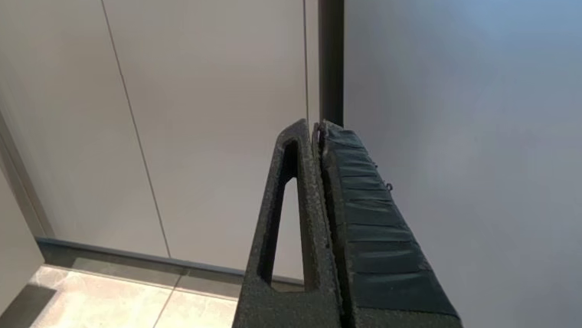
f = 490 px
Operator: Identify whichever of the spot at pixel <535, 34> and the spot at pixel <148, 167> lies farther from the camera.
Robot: I'd go with the spot at pixel <148, 167>.
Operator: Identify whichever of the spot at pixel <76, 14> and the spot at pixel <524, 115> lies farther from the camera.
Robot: I'd go with the spot at pixel <76, 14>.
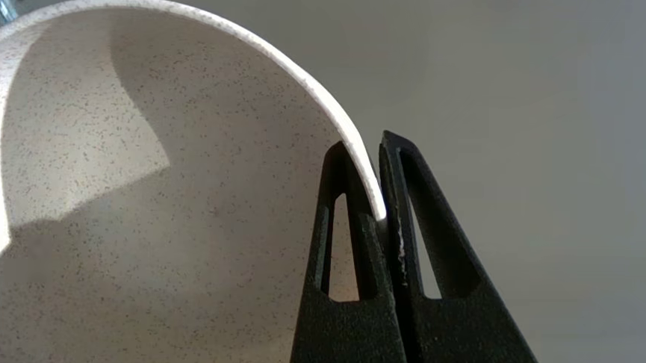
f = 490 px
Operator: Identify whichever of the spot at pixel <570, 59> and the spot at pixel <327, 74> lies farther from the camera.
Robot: I'd go with the spot at pixel <327, 74>.
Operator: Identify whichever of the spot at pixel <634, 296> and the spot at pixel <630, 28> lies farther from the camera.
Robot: I'd go with the spot at pixel <634, 296>.
